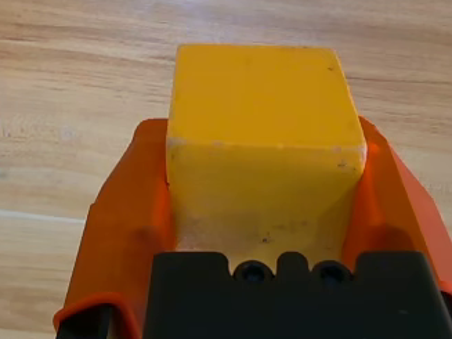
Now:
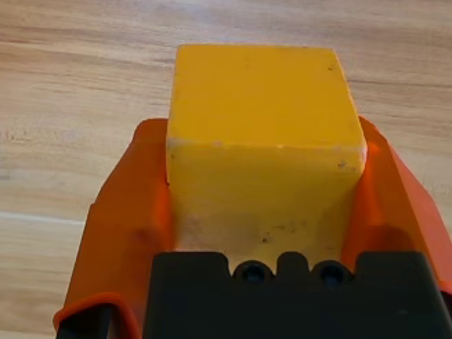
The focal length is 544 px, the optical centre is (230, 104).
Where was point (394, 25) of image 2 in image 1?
[391, 22]
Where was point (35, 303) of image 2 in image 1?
[33, 302]
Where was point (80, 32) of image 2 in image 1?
[77, 29]
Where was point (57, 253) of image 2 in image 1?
[55, 251]
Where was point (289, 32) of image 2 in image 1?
[286, 29]
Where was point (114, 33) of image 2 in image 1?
[110, 31]
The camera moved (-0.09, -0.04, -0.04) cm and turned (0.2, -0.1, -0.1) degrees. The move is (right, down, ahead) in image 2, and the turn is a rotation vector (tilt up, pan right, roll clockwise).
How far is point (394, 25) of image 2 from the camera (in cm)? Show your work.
Match in image 1: (391, 22)
Lens distortion: small
Corrected for the turn = (391, 22) rotated by (-0.2, 0.1, 0.1) degrees = (392, 24)
Parallax in x = 392 − 394 = -2 px, too small to triangulate
Depth by eye ≈ 22.4 cm
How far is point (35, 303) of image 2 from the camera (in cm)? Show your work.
Match in image 1: (33, 302)
Lens distortion: small
Corrected for the turn = (33, 302) rotated by (-0.2, 0.1, 0.1) degrees = (33, 304)
Parallax in x = 33 − 35 = -2 px, too small to triangulate
Depth by eye ≈ 30.7 cm
